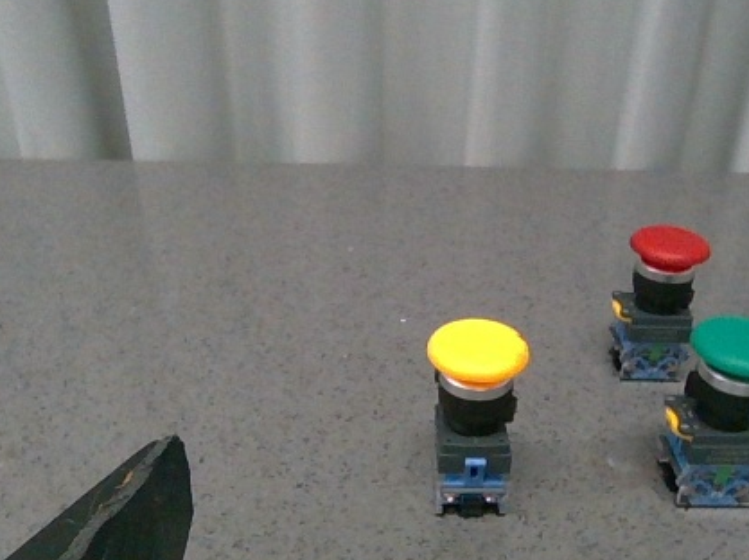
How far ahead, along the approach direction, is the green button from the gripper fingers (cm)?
~14.3 cm
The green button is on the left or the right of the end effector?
right
